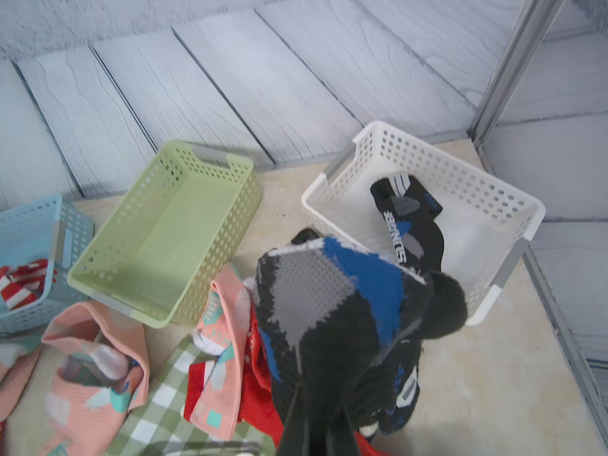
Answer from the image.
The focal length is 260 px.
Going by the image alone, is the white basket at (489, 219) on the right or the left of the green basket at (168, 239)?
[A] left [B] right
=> B
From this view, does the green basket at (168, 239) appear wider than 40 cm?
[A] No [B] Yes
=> A
